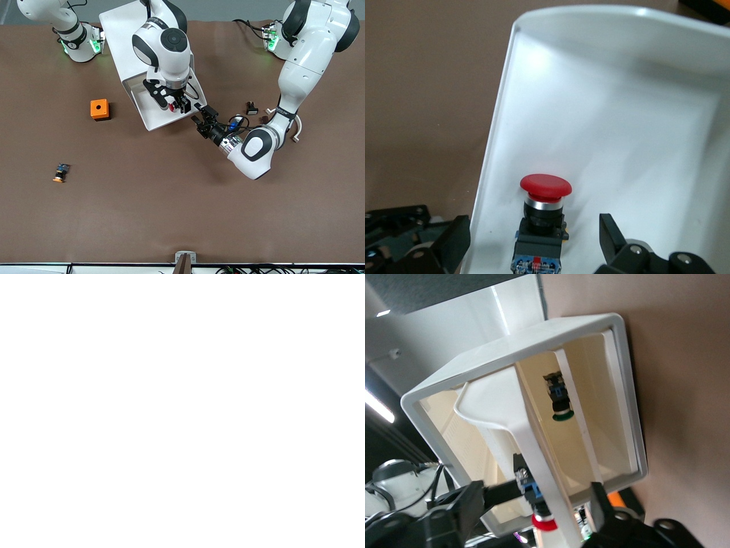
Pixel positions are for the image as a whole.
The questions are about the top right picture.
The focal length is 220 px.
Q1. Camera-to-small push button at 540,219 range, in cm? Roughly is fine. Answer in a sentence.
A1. That's 15 centimeters.

